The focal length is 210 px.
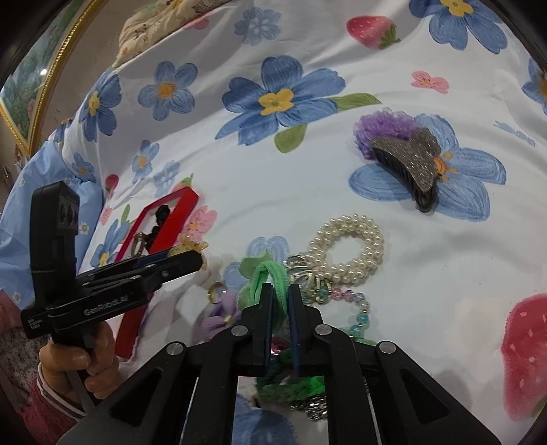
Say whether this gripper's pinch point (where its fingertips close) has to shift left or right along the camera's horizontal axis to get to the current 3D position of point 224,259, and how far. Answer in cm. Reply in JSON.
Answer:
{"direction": "left", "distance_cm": 5.8}

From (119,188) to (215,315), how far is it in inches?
26.87

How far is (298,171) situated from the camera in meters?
0.240

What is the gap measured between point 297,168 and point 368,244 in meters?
0.136

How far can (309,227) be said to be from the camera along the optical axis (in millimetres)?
190

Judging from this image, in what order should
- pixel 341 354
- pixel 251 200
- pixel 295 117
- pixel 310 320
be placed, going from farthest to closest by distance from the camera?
1. pixel 295 117
2. pixel 251 200
3. pixel 310 320
4. pixel 341 354

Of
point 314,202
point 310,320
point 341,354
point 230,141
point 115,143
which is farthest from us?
point 115,143

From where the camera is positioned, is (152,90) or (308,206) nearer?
(308,206)

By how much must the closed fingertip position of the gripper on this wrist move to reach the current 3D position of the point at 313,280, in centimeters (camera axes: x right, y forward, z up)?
(2.7, 3.0, 0.1)

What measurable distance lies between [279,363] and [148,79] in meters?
0.635

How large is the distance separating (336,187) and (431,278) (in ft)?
0.407

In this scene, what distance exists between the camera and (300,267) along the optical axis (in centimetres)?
17.1

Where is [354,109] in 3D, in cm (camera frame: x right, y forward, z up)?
(11.7, 26.5, 19.2)

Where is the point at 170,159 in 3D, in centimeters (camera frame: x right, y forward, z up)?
(-27.7, 46.6, 19.3)

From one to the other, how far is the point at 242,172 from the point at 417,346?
28.9 centimetres

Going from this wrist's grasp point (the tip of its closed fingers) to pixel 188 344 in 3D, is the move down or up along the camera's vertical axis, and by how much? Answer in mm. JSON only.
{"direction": "down", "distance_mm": 72}

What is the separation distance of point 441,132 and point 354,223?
0.581 feet

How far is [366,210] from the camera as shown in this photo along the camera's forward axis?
0.168m

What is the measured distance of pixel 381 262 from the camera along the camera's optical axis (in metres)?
0.142

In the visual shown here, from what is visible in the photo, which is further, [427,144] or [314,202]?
[314,202]

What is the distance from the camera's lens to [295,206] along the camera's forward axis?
21.2 cm

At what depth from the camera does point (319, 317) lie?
0.087 meters

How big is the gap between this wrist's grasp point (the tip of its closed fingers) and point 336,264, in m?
0.052

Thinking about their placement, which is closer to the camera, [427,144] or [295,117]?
[427,144]

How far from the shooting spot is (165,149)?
1.562 feet

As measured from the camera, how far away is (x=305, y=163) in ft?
0.801

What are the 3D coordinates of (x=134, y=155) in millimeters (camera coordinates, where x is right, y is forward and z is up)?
(-458, 522, 252)
